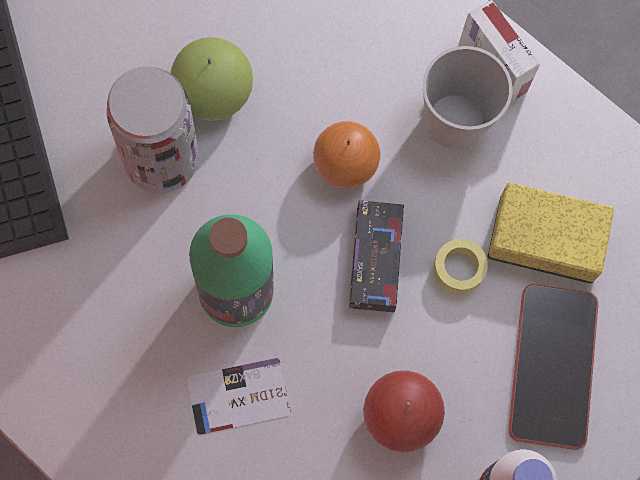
Give your best guess for how wide the jar is.
Answer: 2.7 inches
Quick check: width of the sponge at (551, 233)?
Answer: 2.8 inches
